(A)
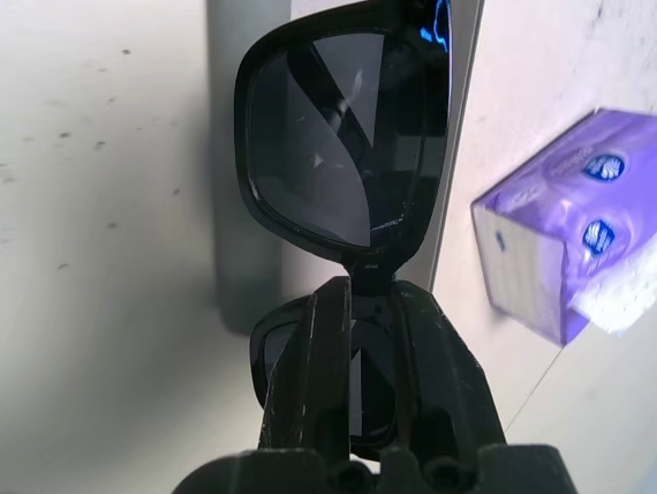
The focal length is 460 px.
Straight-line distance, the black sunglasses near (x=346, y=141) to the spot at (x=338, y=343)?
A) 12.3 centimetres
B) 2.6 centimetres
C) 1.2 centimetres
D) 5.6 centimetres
D) 5.6 centimetres
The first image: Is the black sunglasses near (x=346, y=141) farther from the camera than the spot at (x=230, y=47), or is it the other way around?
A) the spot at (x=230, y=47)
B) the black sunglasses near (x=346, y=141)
A) the spot at (x=230, y=47)
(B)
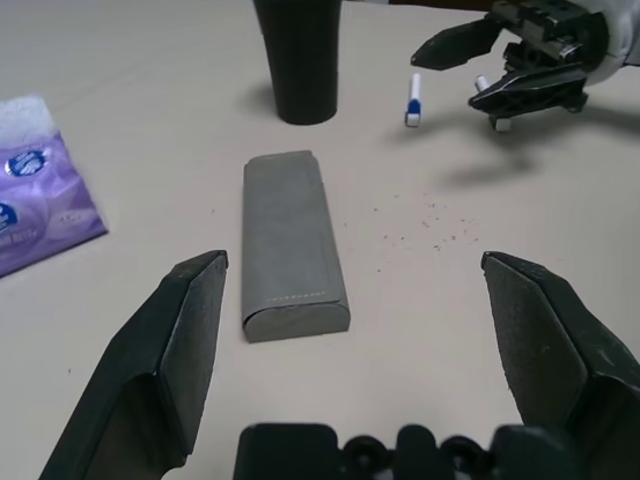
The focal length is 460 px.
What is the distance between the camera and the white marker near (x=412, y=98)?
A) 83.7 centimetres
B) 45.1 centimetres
B) 45.1 centimetres
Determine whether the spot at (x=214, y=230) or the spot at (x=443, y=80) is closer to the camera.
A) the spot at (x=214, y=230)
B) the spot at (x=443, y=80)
A) the spot at (x=214, y=230)
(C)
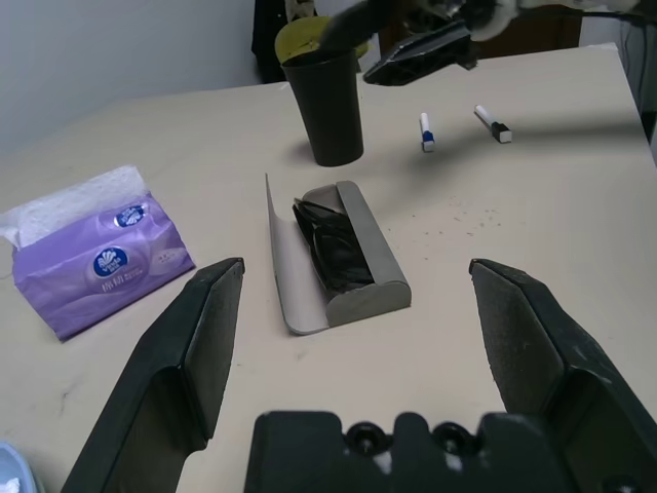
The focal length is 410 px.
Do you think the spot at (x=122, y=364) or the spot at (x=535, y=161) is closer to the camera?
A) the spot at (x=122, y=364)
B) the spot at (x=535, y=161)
A) the spot at (x=122, y=364)
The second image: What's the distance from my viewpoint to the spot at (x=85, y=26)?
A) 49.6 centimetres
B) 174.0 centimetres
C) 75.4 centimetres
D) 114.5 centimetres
C) 75.4 centimetres
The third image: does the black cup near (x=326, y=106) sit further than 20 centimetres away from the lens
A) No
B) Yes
B) Yes
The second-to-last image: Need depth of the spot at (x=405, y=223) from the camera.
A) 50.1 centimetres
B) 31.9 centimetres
B) 31.9 centimetres
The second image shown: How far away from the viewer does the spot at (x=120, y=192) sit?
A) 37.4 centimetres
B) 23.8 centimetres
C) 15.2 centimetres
A) 37.4 centimetres
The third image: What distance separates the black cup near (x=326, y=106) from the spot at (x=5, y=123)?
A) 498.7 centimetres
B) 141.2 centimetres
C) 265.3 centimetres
B) 141.2 centimetres
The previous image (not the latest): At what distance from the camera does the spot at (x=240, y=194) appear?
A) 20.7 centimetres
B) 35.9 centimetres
B) 35.9 centimetres
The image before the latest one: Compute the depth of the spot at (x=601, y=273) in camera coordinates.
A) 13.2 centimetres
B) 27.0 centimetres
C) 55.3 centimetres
B) 27.0 centimetres
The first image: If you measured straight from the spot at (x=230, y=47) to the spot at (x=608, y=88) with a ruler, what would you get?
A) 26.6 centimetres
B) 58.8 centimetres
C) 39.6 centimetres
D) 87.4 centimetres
A) 26.6 centimetres
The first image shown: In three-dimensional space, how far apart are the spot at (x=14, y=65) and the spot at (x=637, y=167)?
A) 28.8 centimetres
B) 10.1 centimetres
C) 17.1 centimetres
A) 28.8 centimetres
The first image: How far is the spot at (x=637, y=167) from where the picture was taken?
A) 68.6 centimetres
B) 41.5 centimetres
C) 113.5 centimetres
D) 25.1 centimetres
D) 25.1 centimetres
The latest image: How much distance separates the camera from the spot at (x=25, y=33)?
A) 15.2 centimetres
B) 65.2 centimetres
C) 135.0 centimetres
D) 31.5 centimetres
C) 135.0 centimetres
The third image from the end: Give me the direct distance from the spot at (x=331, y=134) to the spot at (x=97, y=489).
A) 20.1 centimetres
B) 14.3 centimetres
A) 20.1 centimetres
